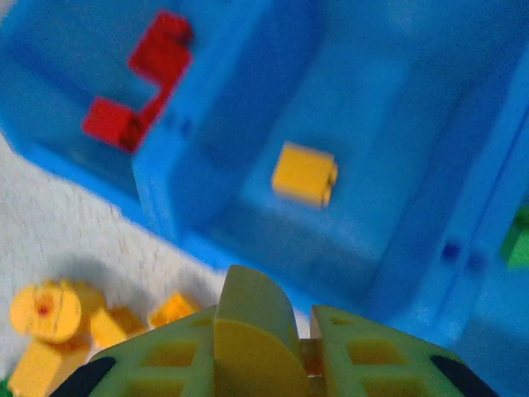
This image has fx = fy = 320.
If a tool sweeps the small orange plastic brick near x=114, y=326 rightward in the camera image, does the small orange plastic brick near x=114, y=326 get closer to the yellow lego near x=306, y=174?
yes

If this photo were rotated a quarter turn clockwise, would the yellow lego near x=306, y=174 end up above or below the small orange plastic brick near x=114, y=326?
below

